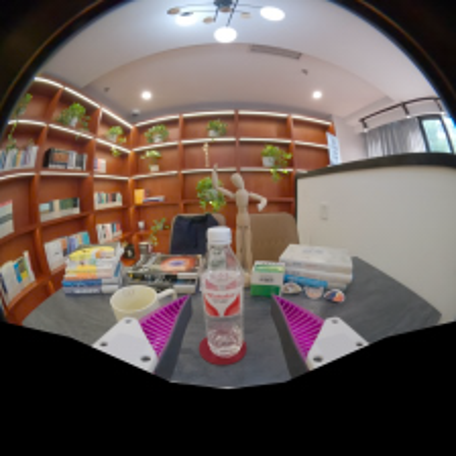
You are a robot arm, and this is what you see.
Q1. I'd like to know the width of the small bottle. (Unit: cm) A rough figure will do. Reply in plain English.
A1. It's about 6 cm across.

